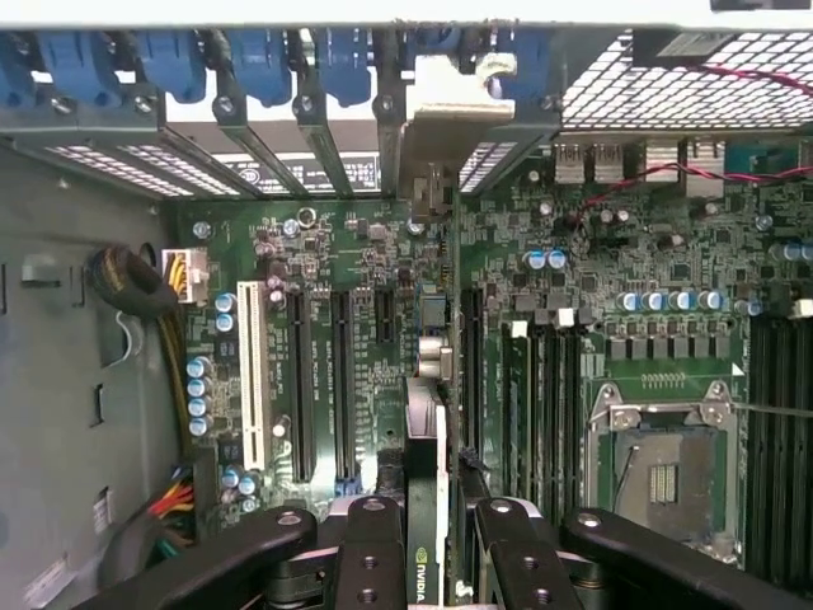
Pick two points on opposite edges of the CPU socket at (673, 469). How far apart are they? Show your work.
True size ≈ 7.8 cm
Edge pixels: (587, 469), (737, 469)
Size in the image = 737 - 587 = 150 px
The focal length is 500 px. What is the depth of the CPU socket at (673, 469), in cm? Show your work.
Depth = focal length × true size / size in the image = 500 × 7.8 / 150 = 26.0 cm
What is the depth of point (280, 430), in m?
0.23
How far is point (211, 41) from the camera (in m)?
0.12
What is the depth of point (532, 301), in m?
0.24
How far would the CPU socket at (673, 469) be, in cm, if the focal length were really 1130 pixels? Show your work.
Depth = focal length × true size / size in the image = 1130 × 7.8 / 150 = 58.8 cm
